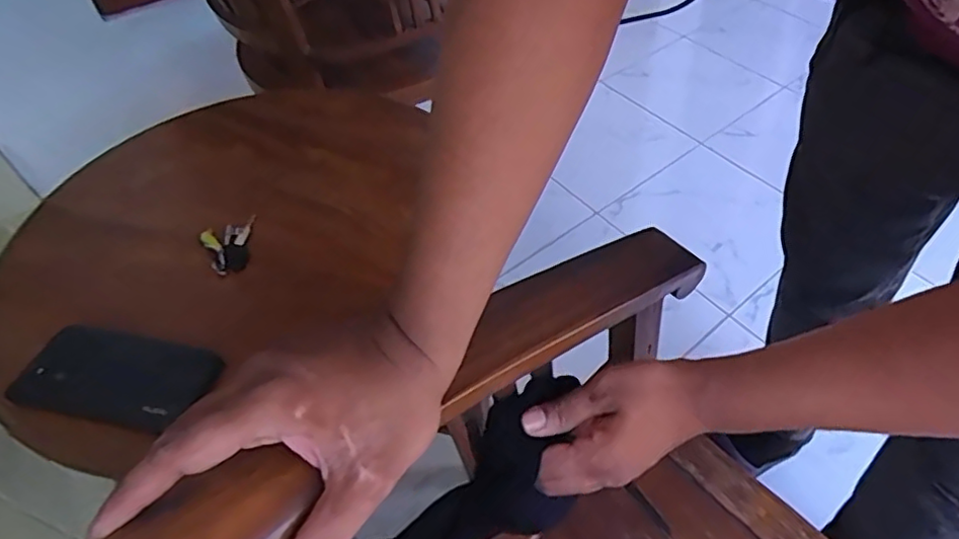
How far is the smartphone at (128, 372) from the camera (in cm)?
54.0
